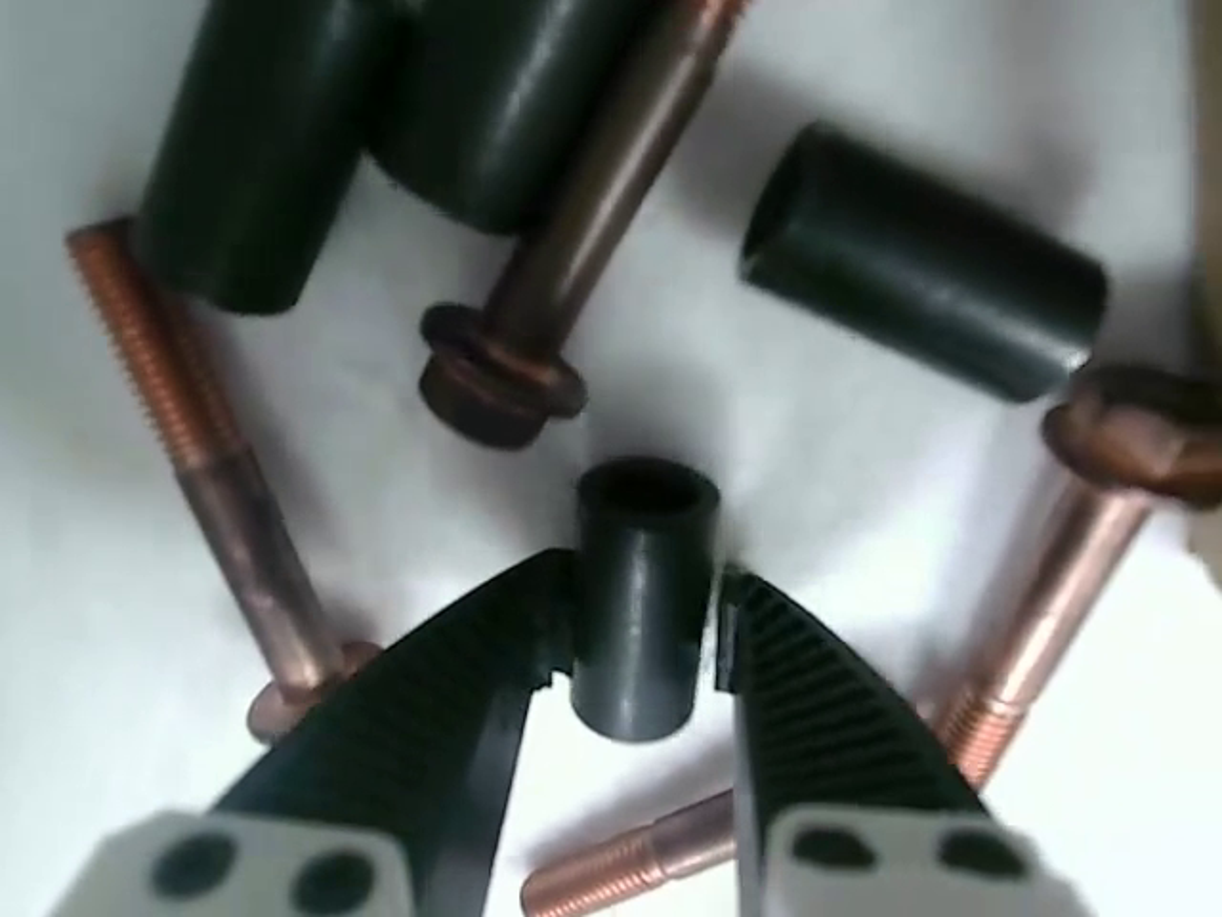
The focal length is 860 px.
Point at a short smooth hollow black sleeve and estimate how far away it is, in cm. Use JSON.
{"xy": [646, 574], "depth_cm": 11.5}
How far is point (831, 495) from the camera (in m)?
0.131
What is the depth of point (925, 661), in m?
0.144
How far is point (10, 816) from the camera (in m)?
0.163
